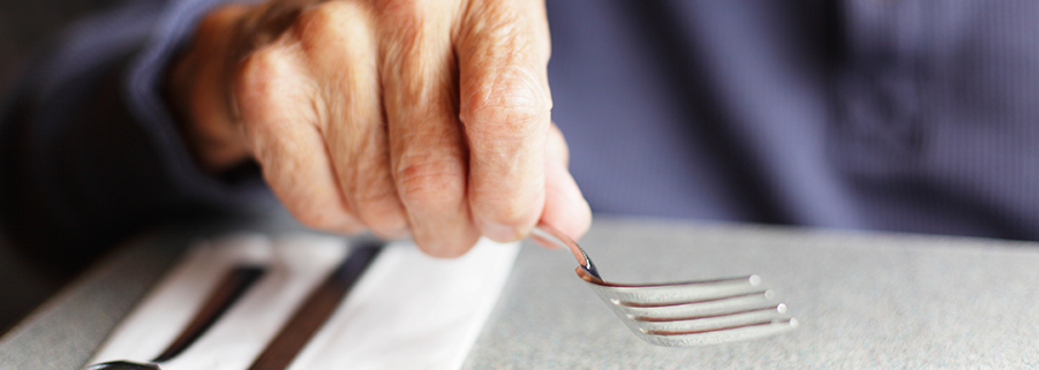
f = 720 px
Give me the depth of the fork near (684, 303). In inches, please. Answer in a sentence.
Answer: The fork near (684, 303) has a depth from the camera of 7.5 in.
